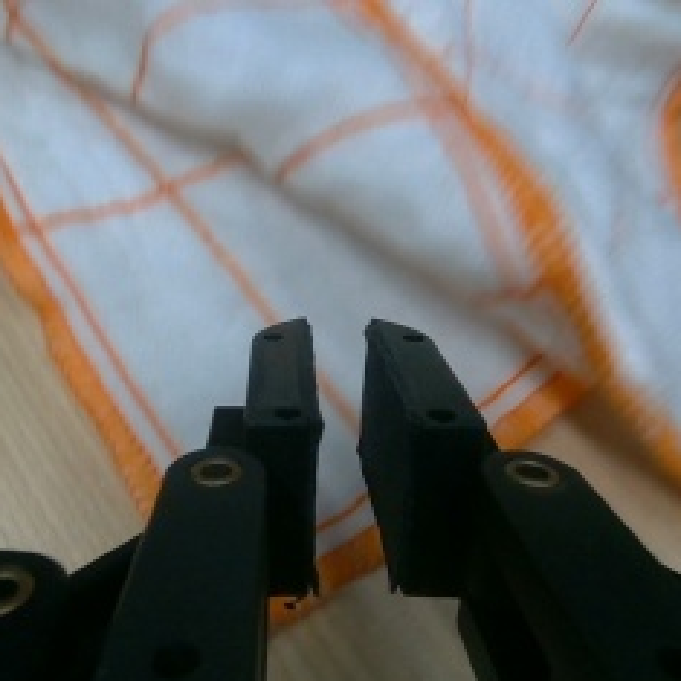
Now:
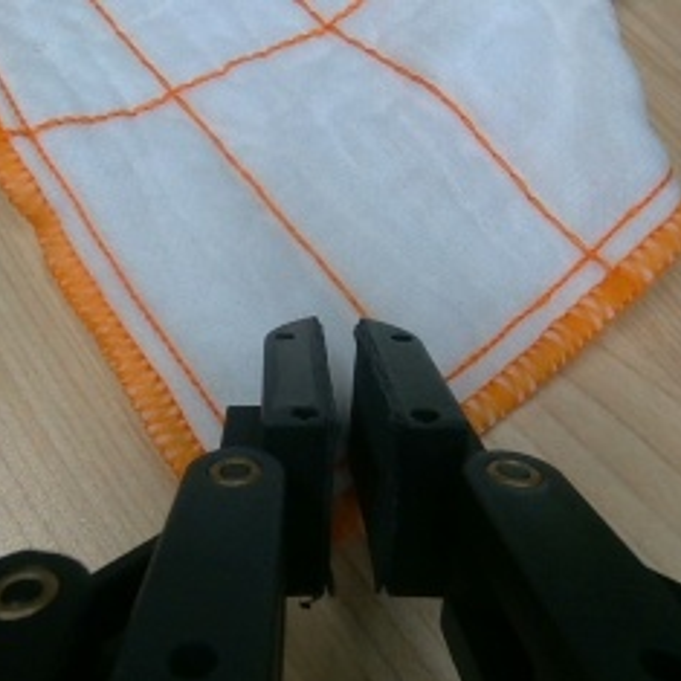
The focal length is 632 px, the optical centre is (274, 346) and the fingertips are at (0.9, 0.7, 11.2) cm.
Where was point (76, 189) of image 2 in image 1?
[76, 280]
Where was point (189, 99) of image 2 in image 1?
[181, 194]
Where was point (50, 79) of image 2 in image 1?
[55, 175]
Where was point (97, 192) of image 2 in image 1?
[95, 283]
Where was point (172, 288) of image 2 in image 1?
[162, 376]
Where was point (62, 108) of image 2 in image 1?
[65, 202]
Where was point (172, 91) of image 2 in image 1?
[165, 185]
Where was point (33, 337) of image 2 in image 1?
[29, 419]
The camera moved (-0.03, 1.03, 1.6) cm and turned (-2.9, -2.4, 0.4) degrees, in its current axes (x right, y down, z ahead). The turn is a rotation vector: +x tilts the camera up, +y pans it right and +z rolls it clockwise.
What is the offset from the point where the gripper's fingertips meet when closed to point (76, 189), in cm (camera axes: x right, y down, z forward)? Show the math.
Same point in image 1: (76, 280)
Lens distortion: small
With the camera's turn undone = (76, 280) rotated by (2.9, 2.4, -0.4) degrees = (103, 250)
Disparity in y = 250 - 189 = 61 px
Pixels from centre = 250 - 346 = -96 px
Depth = (focal length * move down - pixels from centre * move ahead) / disparity = (632 * 1.03 - (-96) * 1.6) / 61 = (650.96 - (-153.6)) / 61 = 804.56 / 61 = 13.2 cm
Right of the camera = (x - centre x) * depth / focal length = (76 - 274) * 13.2 / 632 = -4.1 cm
Down from the camera = (y - centre y) * depth / focal length = (189 - 346) * 13.2 / 632 = -3.3 cm
From the fingertips = (right, down, depth) - fingertips = (-4.1, -3.3, 13.2) - (0.9, 0.7, 11.2) = (-5.0, -4.0, 2.0) cm
If I closed now, would that point be between the fingertips? no
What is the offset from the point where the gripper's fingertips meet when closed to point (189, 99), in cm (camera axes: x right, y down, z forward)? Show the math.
Same point in image 1: (181, 194)
Lens distortion: small
With the camera's turn undone = (181, 194) rotated by (2.9, 2.4, -0.4) degrees = (206, 161)
Disparity in y = 161 - 99 = 62 px
Pixels from centre = 161 - 346 = -185 px
Depth = (focal length * move down - pixels from centre * move ahead) / disparity = (632 * 1.03 - (-185) * 1.6) / 62 = (650.96 - (-296)) / 62 = 946.96 / 62 = 15.3 cm
Right of the camera = (x - centre x) * depth / focal length = (189 - 274) * 15.3 / 632 = -2.1 cm
Down from the camera = (y - centre y) * depth / focal length = (99 - 346) * 15.3 / 632 = -6.0 cm
From the fingertips = (right, down, depth) - fingertips = (-2.1, -6.0, 15.3) - (0.9, 0.7, 11.2) = (-3.0, -6.7, 4.1) cm
If I closed now, would that point be between the fingertips? no
